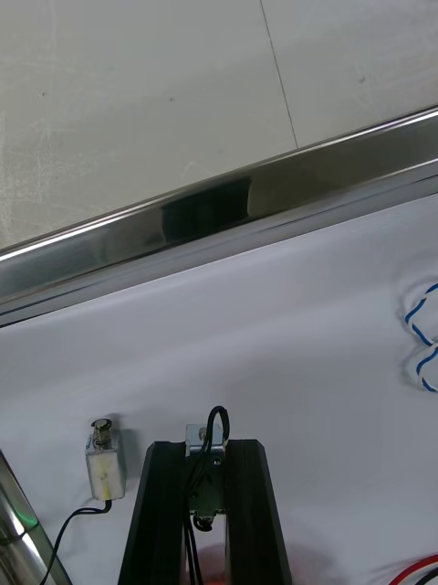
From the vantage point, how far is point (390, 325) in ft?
0.394

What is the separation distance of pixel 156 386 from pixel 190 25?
111 millimetres

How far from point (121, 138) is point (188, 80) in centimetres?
2.5

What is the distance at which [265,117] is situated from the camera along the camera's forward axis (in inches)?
4.15

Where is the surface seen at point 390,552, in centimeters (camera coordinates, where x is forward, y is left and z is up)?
(14.5, -7.4, -11.0)

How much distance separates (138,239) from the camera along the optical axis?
8.3 cm

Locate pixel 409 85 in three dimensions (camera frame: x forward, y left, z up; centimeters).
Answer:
(10.4, -5.8, 5.8)

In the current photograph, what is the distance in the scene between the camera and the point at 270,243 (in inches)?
4.42

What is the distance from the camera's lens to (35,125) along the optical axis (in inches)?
4.14

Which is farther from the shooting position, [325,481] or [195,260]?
[325,481]

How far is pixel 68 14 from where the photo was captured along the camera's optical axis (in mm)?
98

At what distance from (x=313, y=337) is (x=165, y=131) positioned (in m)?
0.081

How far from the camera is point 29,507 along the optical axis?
13.6 cm

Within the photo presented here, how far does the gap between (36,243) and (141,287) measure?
0.039 m

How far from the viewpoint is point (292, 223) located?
0.103m

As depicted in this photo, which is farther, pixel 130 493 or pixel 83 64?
pixel 130 493

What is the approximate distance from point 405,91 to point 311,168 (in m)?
0.052

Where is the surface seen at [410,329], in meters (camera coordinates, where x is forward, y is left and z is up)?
(0.121, -0.068, -0.015)

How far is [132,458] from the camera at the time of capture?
13.2 centimetres
